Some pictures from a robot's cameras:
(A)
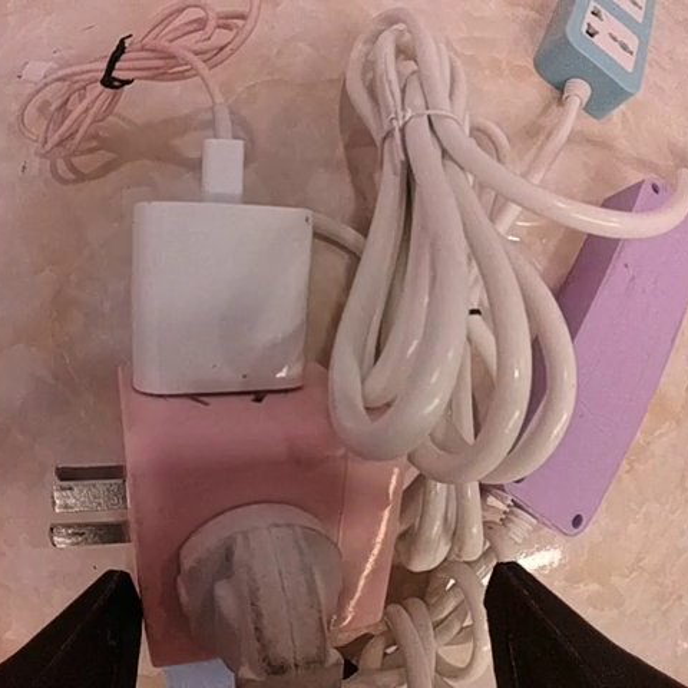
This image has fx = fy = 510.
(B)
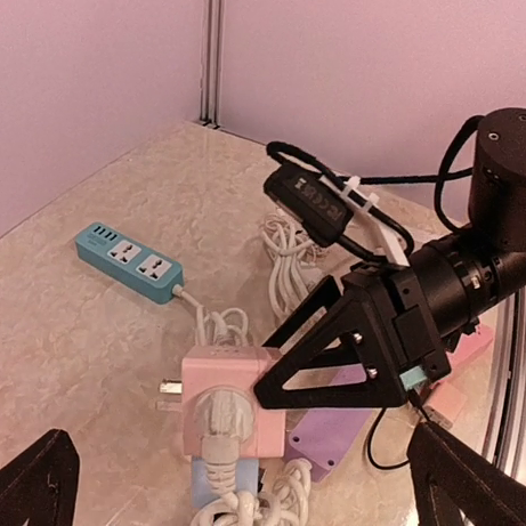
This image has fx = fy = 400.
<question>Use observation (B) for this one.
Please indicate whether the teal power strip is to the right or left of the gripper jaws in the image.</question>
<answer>left</answer>
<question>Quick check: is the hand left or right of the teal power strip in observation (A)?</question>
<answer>left</answer>
